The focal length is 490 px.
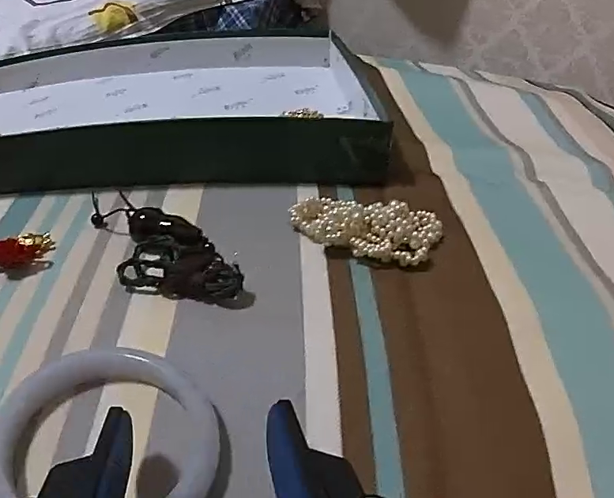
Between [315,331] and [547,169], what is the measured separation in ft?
0.710

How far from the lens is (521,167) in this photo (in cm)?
28.5

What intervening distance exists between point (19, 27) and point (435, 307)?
2.667 ft

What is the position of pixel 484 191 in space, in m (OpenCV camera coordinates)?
(0.099, -0.033, 0.255)

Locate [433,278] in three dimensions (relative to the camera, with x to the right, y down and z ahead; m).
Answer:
(0.052, 0.011, 0.195)

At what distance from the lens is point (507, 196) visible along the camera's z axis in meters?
0.253

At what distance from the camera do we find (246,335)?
0.538 feet

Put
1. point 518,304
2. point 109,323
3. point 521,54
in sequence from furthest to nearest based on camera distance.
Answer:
point 521,54
point 518,304
point 109,323

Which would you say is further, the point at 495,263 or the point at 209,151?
the point at 209,151

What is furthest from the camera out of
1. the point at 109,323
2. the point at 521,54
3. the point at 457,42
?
the point at 457,42

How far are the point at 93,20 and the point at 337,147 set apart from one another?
69.2 centimetres

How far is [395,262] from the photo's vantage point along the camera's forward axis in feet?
0.659

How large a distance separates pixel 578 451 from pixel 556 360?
3.9 cm

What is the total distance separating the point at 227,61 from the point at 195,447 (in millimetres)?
357

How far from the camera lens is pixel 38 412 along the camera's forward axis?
5.09 inches

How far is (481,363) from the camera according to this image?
0.527 ft

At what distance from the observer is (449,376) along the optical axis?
15.5 cm

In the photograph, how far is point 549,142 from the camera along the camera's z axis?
1.074ft

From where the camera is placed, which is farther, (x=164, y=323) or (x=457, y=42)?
(x=457, y=42)

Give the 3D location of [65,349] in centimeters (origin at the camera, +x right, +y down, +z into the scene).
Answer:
(-8.4, 3.5, 15.2)

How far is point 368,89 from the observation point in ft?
0.919

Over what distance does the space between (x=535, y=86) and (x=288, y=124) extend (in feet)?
1.390

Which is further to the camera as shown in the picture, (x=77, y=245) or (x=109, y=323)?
(x=77, y=245)
